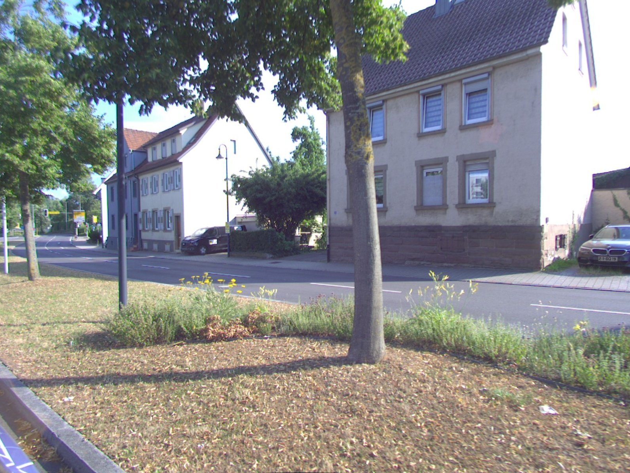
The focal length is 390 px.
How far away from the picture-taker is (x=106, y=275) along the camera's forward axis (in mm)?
15172

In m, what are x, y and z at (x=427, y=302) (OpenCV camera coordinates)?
(2.42, 1.39, 8.55)

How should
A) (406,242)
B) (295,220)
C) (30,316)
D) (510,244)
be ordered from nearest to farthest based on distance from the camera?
(30,316) → (510,244) → (406,242) → (295,220)

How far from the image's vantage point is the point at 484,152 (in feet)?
46.0

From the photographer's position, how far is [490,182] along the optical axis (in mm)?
14068

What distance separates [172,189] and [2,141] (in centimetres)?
2050

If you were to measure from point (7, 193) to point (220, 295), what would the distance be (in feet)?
32.1

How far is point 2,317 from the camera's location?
7.10 m

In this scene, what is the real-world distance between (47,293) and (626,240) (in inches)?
660

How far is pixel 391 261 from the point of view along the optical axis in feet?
55.0

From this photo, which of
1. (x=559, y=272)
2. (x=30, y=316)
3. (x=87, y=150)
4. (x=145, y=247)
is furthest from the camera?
(x=145, y=247)

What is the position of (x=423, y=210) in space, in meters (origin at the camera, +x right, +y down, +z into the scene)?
(4.30, -0.99, 15.75)

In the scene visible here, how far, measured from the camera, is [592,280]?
11368 millimetres

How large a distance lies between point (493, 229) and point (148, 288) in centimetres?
1134

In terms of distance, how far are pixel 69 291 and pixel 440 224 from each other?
41.1ft

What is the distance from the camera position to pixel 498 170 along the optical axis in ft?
45.3

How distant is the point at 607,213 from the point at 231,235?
66.3 ft

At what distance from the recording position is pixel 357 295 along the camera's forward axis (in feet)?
31.6

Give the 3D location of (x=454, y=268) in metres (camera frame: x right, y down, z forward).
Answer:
(5.16, 1.15, 14.75)

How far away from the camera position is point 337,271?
16.1 m

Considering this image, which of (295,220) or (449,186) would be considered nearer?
(449,186)

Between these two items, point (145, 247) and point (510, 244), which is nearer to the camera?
point (510, 244)

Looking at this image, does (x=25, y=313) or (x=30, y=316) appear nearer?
(x=30, y=316)
